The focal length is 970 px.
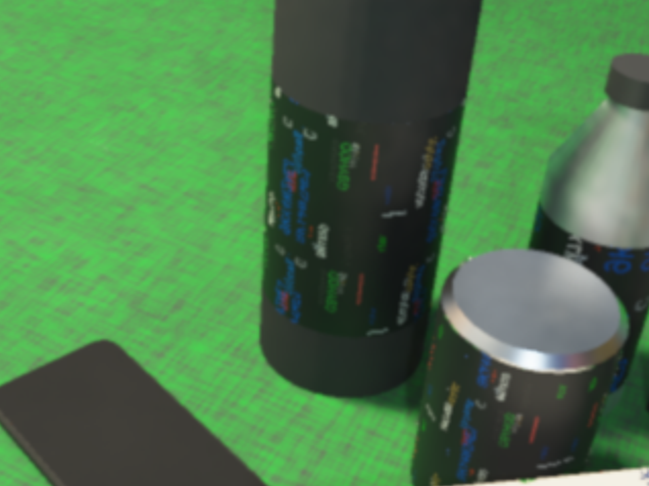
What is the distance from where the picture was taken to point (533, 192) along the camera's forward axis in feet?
2.165

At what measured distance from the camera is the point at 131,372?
1.572 feet

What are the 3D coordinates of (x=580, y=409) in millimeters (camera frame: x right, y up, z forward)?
(98, -63, 372)

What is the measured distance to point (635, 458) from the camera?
1.533 feet

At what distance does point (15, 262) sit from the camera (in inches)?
21.93

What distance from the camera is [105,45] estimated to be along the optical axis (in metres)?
0.800

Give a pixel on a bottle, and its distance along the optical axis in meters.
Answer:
[370,68], 0.383 meters

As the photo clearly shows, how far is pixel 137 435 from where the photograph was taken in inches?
17.57

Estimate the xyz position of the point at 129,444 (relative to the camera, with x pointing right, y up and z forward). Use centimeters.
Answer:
(-8.8, -9.0, 44.2)

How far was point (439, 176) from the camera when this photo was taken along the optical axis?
0.429 meters

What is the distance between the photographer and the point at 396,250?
0.438 meters

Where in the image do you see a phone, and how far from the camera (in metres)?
[127,460], 0.434 metres

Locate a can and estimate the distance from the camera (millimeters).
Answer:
(517, 370), 358 millimeters
